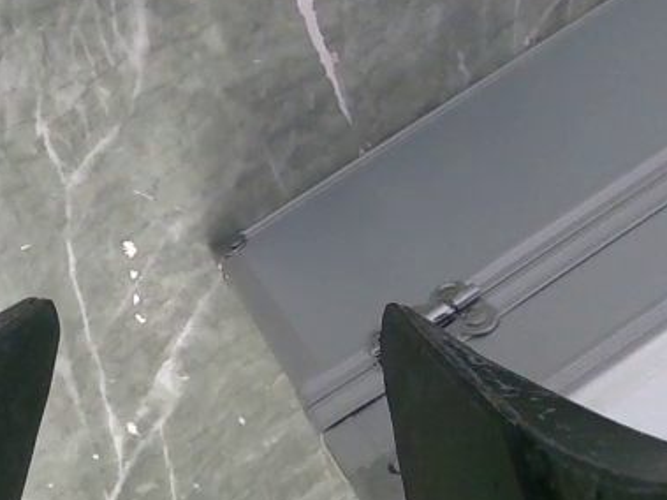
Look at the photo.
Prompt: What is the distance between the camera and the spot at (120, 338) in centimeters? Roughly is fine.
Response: 28

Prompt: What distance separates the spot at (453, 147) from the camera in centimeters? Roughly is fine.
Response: 26

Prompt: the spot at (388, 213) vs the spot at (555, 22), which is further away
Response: spot at (555, 22)

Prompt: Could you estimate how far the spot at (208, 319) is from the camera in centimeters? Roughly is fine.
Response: 29

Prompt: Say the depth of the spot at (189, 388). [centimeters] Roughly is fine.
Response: 30

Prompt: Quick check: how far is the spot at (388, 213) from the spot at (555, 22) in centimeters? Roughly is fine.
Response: 12

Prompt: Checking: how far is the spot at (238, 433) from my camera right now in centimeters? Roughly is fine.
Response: 31

